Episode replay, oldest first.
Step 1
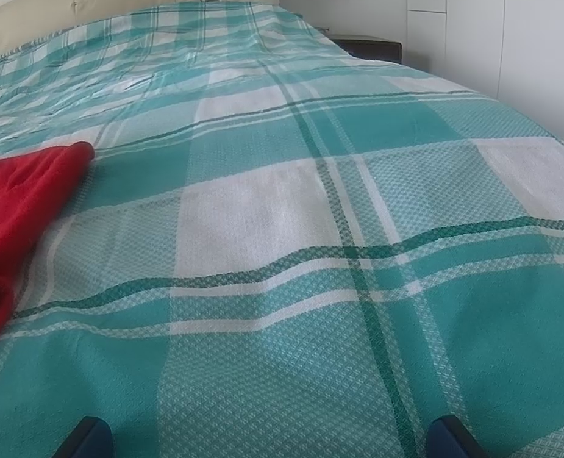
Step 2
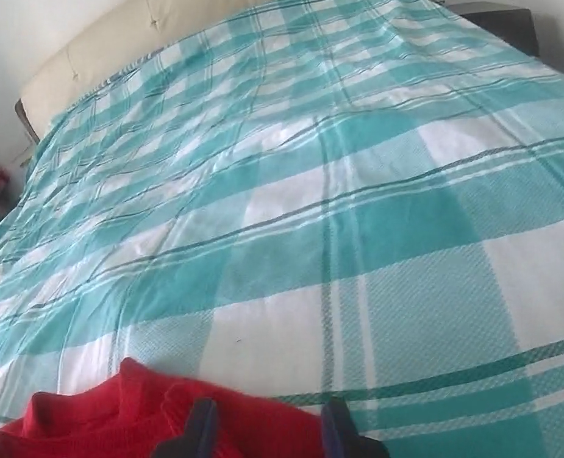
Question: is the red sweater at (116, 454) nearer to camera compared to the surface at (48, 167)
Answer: yes

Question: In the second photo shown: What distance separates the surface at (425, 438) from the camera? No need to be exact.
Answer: Around 13 cm.

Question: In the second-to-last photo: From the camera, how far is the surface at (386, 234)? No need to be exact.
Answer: 15 cm from the camera.

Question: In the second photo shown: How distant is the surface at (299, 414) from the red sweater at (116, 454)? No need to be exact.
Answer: About 11 cm apart.

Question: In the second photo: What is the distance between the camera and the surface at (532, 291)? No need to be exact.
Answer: The surface at (532, 291) sits about 15 cm away.

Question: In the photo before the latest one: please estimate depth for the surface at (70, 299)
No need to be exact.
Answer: Depth: 14 cm.

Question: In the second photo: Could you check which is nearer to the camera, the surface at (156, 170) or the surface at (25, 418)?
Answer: The surface at (25, 418) is in front.

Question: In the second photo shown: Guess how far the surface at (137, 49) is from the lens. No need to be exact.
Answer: It's about 123 cm away.

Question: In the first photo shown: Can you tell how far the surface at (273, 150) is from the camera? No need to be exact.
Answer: Looks like 22 cm.

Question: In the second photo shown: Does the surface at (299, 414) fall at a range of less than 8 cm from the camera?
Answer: no

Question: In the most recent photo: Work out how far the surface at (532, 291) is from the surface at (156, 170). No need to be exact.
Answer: roughly 62 cm

